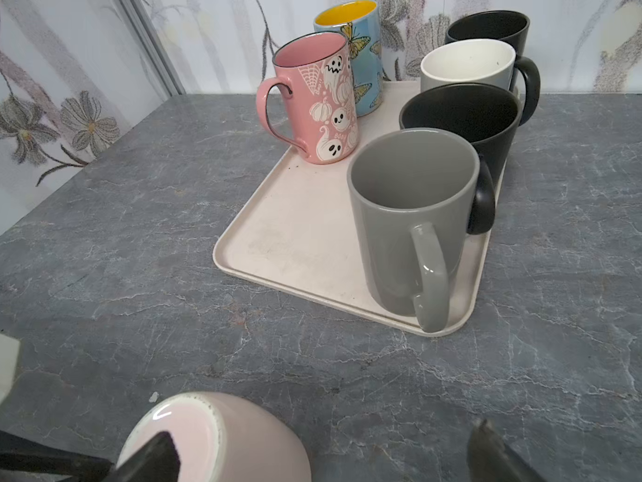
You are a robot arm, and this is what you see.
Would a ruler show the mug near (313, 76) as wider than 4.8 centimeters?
Yes.
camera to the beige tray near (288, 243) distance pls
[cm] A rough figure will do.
About 35 centimeters.
